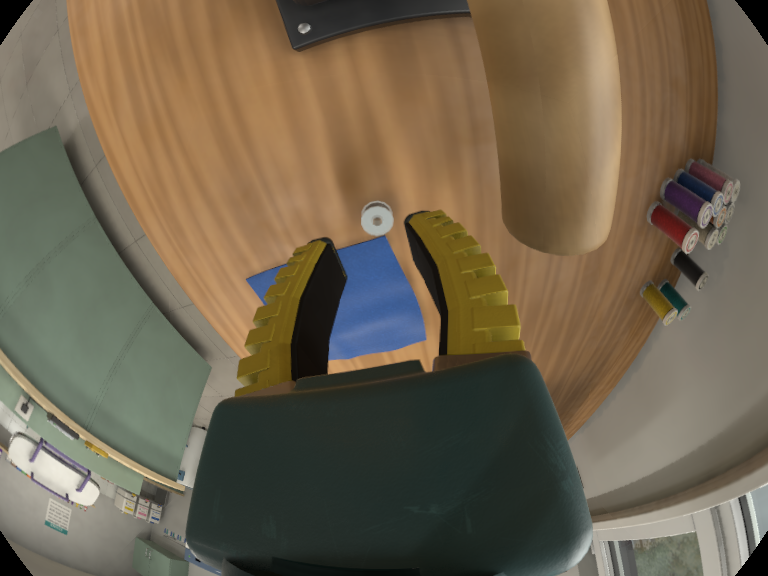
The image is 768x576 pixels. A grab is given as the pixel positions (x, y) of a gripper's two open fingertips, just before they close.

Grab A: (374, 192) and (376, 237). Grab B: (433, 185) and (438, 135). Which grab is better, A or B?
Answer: A

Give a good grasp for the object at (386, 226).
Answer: [[345, 218], [410, 214]]

